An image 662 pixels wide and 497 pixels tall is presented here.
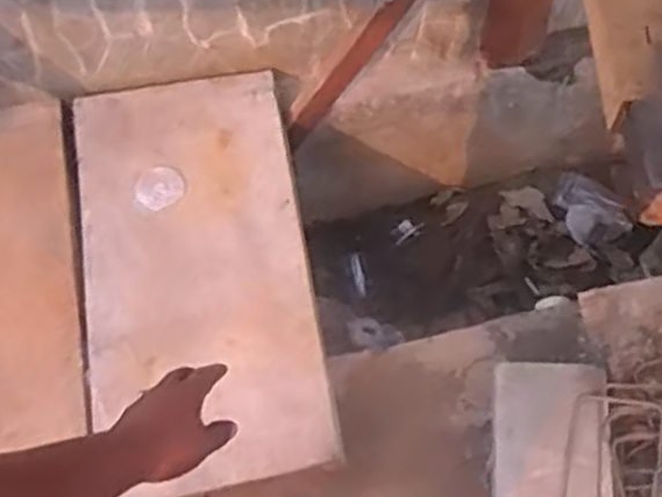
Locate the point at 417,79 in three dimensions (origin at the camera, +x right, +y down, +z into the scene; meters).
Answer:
(0.202, -0.381, 1.796)

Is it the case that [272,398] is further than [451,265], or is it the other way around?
[451,265]

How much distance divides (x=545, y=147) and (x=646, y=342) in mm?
697

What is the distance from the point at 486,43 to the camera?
1753 millimetres

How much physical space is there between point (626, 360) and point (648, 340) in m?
0.056

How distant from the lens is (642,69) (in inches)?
26.72

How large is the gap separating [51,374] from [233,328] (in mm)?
318

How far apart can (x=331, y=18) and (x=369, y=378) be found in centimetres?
72.5

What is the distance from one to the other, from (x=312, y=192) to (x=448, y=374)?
654 mm

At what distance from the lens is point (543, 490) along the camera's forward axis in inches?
51.23

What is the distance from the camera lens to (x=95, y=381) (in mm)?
1485

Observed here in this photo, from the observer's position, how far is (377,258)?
2219 mm

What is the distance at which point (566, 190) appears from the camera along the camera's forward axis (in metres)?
2.127

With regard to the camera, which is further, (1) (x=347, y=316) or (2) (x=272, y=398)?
(1) (x=347, y=316)

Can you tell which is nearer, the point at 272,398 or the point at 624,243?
the point at 272,398

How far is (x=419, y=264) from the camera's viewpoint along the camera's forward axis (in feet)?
7.218

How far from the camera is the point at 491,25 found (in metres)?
1.710

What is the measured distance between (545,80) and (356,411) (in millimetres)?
878

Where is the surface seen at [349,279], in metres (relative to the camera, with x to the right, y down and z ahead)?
(0.063, 0.086, 2.215)

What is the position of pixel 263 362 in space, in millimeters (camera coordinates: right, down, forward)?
(-112, 206, 1490)

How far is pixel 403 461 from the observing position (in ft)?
4.851
